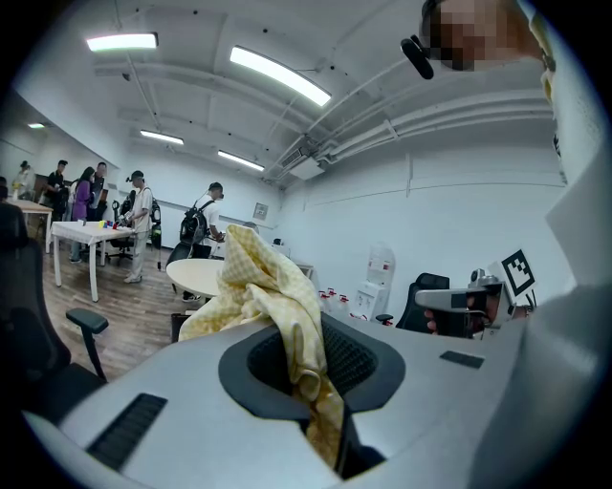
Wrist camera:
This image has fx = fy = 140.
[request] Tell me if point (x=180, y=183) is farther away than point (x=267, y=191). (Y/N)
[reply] N
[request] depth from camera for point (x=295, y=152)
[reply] 10.3 ft
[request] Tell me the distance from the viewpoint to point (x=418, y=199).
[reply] 5.6 ft
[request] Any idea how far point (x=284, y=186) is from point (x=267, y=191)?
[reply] 2.6 ft
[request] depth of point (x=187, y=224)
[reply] 5.2 ft
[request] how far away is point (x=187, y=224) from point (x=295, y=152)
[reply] 9.2 ft
